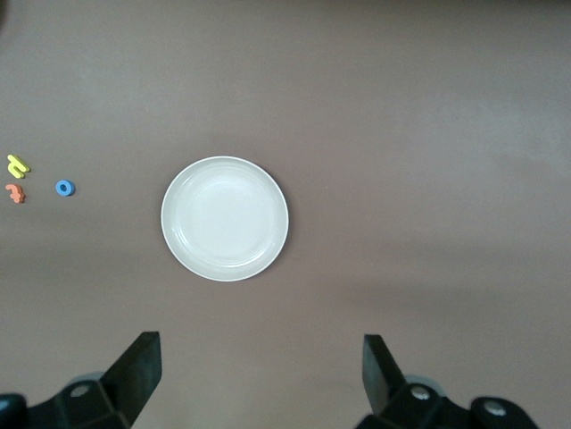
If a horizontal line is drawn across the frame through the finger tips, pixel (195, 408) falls below it.
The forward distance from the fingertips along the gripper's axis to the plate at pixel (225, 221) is 395 mm.
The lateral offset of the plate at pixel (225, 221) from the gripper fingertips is 86 mm to the left.
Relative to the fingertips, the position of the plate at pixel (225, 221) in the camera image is higher.
